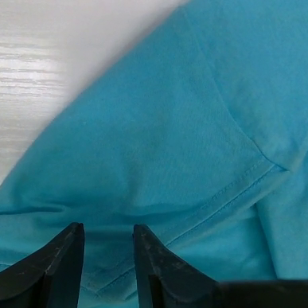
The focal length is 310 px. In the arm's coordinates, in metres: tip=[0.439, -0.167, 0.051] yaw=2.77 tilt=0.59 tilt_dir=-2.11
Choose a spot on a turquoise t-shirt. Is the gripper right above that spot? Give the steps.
Turquoise t-shirt: at (181, 135)
Where the gripper would land: (104, 213)
Gap right in the picture ~ 0.039 m
Gap up in the picture ~ 0.042 m
Picture right, in the arm's axes = (cos(yaw), sin(yaw)) = (cos(2.77), sin(2.77)) = (-0.932, 0.363)
Picture up, in the arm's axes = (-sin(yaw), cos(yaw)) = (-0.363, -0.932)
Move = gap right * picture right + gap up * picture up = 0.039 * (-0.932, 0.363) + 0.042 * (-0.363, -0.932) = (-0.052, -0.025) m
Target = tip + move = (0.439, -0.167) + (-0.052, -0.025) = (0.387, -0.192) m
Distance to move = sqrt((-0.052)**2 + (-0.025)**2) = 0.058 m
Lined up (within 0.02 m)? 0.058 >= 0.02, so no
